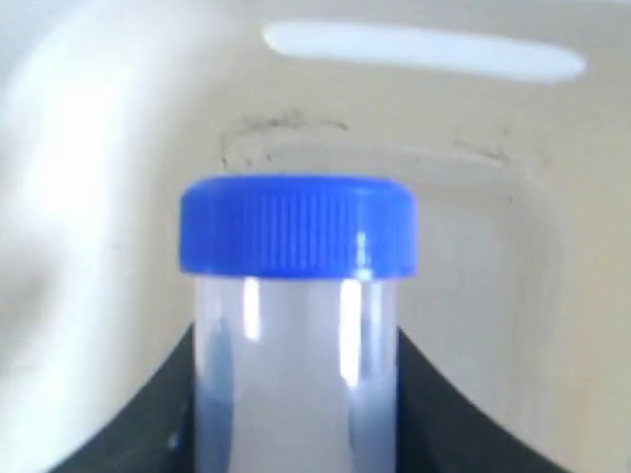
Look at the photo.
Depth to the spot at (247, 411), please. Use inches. 3.0 in.
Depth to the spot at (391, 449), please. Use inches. 3.1 in.
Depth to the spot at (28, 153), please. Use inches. 5.3 in.
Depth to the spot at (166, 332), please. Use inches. 9.9 in.
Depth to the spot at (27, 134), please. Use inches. 5.3 in.
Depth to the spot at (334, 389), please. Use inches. 3.0 in.
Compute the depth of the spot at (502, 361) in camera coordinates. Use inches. 10.1 in.
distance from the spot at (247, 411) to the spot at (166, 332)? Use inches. 7.3 in.
